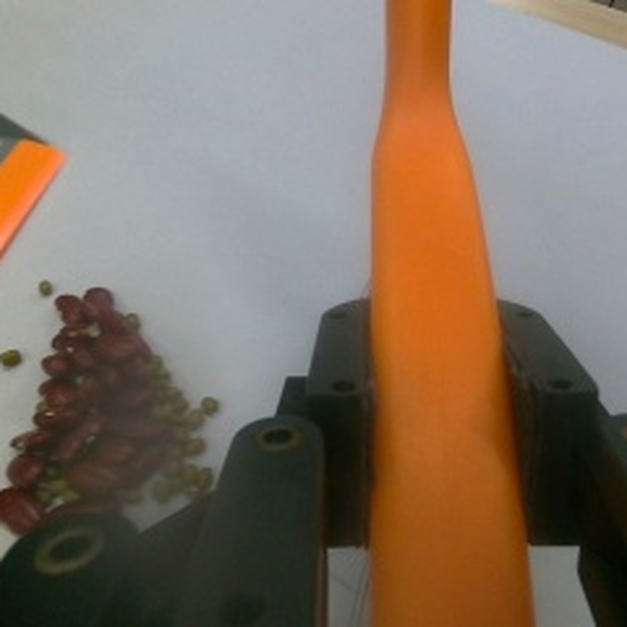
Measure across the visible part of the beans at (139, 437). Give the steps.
Real size ≈ 4.8 cm
Edge pixels: (37, 403), (196, 456)
Size in the image = √((196 - 37)² + (456 - 403)²) = 168 px
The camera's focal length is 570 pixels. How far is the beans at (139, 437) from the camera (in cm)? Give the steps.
Depth = focal length × real size / size in the image = 570 × 4.8 / 168 = 16.3 cm
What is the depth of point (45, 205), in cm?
21.3
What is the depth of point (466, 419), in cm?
8.4
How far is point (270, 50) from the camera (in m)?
0.29
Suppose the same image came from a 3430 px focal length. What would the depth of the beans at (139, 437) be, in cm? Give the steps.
Depth = focal length × real size / size in the image = 3430 × 4.8 / 168 = 98.0 cm
